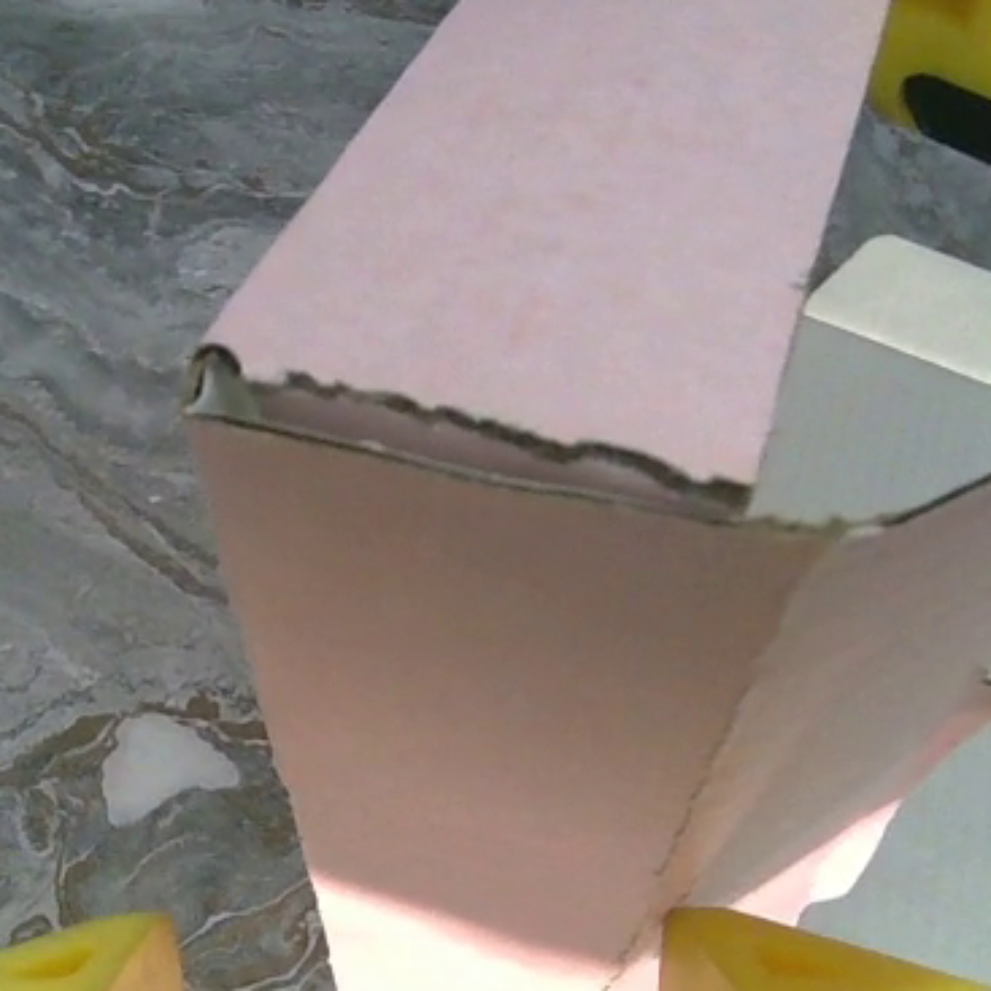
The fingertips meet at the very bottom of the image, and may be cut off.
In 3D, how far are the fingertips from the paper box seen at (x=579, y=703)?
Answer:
approximately 4.4 cm
